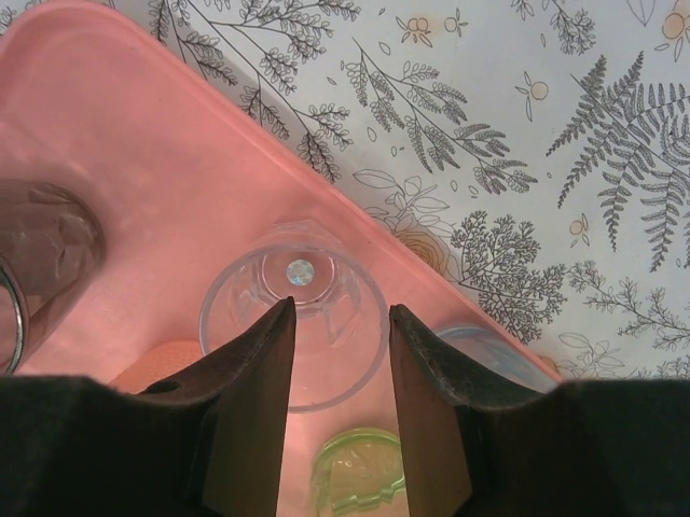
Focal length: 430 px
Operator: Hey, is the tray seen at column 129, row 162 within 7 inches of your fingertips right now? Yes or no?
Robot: Yes
